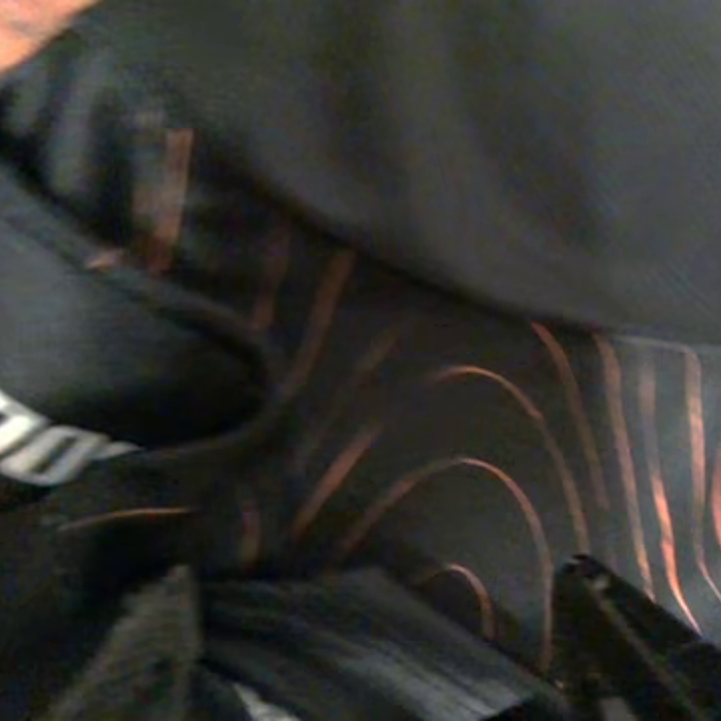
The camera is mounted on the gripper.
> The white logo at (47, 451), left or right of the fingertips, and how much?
Roughly 1.6 inches to the left for the white logo at (47, 451).
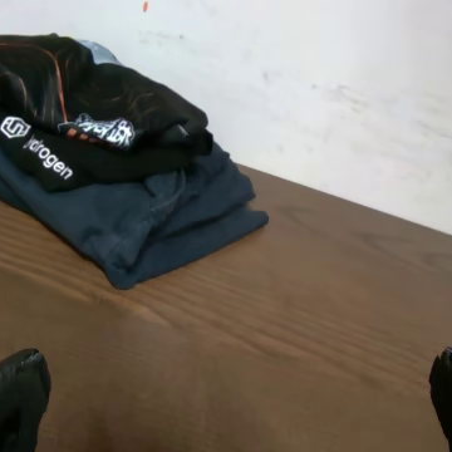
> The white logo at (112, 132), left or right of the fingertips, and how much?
Roughly 4.3 inches to the left for the white logo at (112, 132).
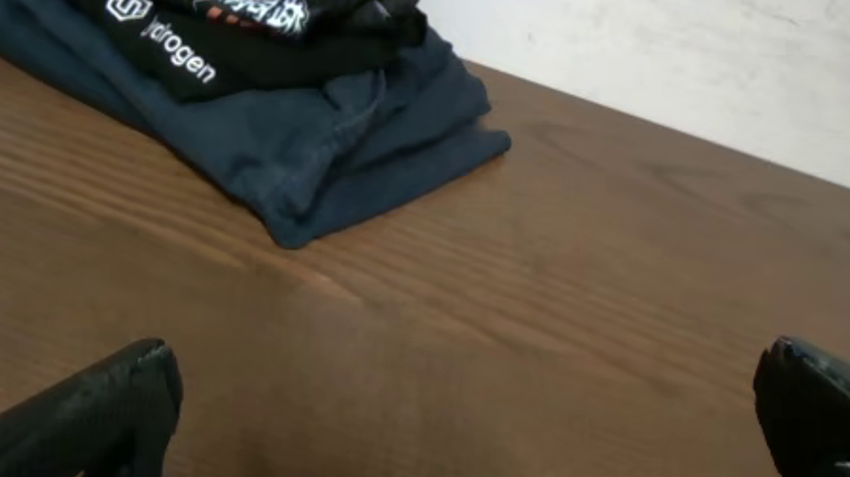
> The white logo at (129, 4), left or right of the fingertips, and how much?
Roughly 7.6 inches to the left for the white logo at (129, 4).
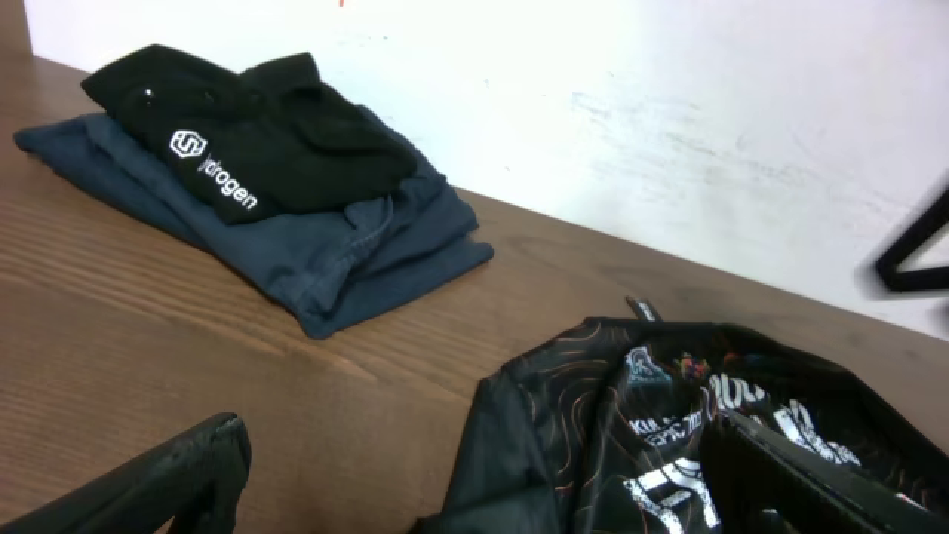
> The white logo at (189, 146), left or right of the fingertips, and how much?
Roughly 8.1 inches to the left for the white logo at (189, 146).
